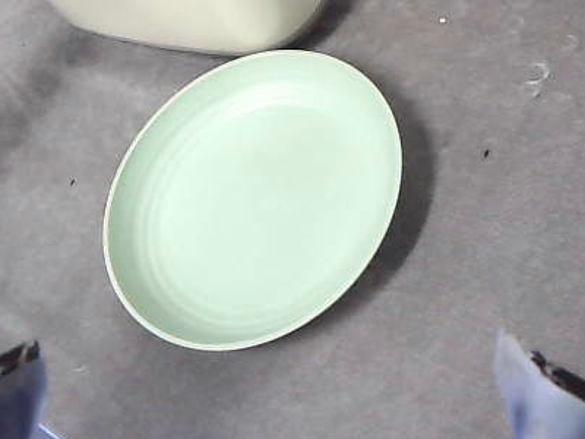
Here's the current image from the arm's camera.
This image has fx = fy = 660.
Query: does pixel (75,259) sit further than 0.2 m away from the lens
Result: Yes
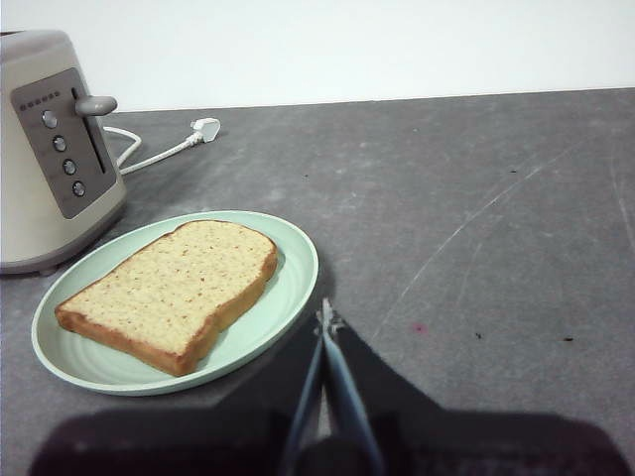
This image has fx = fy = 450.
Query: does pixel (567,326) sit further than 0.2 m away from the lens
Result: Yes
